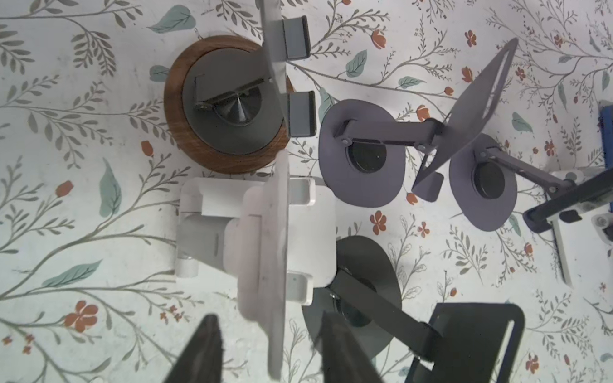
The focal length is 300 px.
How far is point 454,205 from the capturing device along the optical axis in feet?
0.954

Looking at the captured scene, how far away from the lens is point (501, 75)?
143 millimetres

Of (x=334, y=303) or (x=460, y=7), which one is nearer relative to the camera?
(x=334, y=303)

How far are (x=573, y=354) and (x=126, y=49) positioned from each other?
466mm

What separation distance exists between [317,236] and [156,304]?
4.35 inches

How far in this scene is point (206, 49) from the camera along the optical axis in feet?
0.640

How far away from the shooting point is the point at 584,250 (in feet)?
1.163

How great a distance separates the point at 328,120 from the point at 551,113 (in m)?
0.282

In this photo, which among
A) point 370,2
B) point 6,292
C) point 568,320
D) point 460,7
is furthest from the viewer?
point 568,320

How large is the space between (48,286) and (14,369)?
40mm

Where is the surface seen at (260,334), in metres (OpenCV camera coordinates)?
(-0.032, 0.087, 0.210)

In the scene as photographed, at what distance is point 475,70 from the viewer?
0.317m

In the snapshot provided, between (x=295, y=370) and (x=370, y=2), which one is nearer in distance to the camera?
(x=295, y=370)

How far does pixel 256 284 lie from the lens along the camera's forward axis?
0.105 meters

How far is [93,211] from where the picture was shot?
170mm

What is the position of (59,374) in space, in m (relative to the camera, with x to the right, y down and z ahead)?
(-0.134, 0.093, 0.162)

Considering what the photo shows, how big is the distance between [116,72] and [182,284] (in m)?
0.134

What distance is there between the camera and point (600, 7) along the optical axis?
42.4 centimetres

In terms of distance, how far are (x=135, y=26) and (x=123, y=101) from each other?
0.050 meters

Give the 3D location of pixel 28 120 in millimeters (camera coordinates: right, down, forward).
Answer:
(-162, -38, 157)

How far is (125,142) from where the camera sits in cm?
17.9

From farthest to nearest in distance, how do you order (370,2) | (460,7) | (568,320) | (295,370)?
(568,320) > (460,7) > (370,2) > (295,370)
